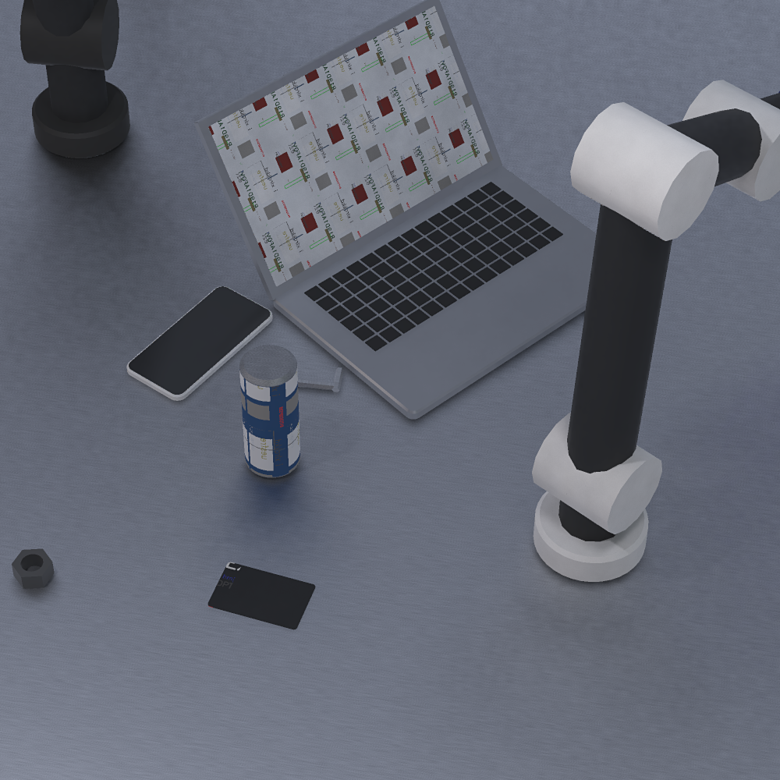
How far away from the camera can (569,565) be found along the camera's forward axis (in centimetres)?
198.5

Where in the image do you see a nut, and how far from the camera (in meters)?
(30,561), 2.002 meters

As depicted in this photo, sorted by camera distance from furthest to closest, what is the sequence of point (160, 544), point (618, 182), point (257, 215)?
point (257, 215), point (160, 544), point (618, 182)

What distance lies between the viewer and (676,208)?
1700 millimetres

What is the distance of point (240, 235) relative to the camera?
7.607ft

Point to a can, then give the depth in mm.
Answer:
(270, 410), 2011 mm

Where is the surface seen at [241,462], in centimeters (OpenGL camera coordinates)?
(-14.2, -7.0, -209.7)

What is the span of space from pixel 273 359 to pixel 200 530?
6.93 inches

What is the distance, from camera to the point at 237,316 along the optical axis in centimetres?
222.3

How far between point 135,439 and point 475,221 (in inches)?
17.84

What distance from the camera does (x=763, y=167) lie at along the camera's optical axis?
6.300 feet

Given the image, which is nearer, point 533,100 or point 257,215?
point 257,215

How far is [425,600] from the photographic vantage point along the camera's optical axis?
1984 mm

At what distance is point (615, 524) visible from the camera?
1.943m

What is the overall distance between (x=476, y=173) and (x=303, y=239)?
0.229m

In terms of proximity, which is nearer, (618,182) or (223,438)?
(618,182)

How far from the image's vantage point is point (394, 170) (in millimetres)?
2306

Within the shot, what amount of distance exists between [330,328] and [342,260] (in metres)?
0.101

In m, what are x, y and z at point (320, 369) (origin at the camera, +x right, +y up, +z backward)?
(-0.069, 0.021, -2.184)
